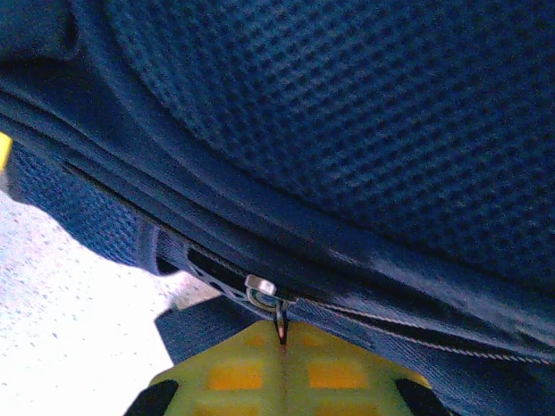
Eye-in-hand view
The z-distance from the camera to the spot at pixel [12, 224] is 24.8 centimetres.
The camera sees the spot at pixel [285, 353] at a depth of 7.3 centimetres.
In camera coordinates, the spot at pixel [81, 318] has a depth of 23.4 centimetres.
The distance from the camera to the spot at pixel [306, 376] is 6.4 centimetres.
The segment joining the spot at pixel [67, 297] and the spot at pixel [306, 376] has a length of 22.9 centimetres.
